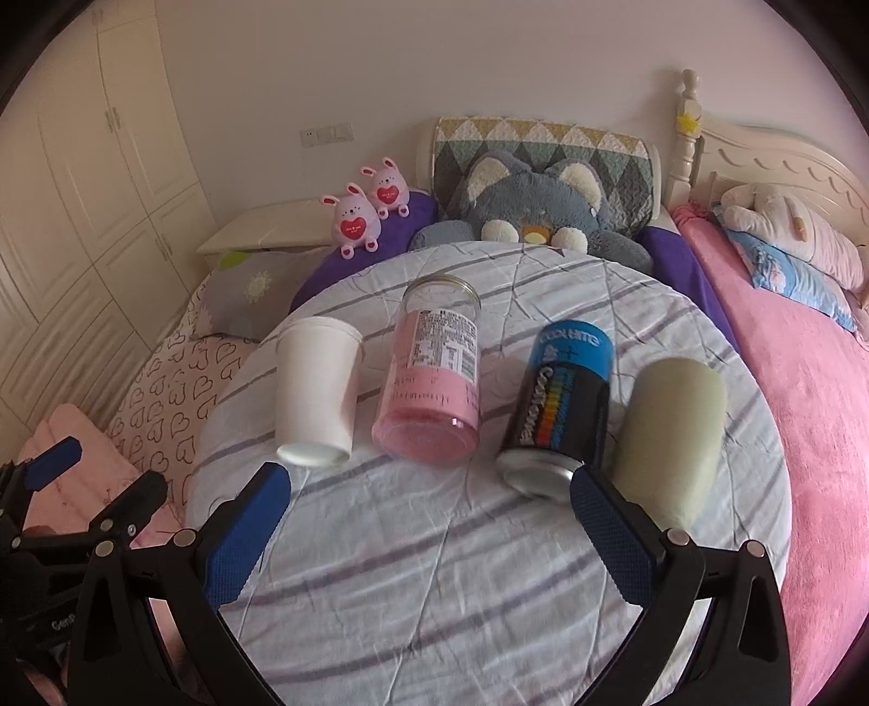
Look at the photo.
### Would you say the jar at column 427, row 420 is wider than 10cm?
nope

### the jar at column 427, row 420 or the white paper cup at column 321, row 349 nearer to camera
the jar

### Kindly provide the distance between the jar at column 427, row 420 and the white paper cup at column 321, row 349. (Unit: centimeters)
about 9.3cm

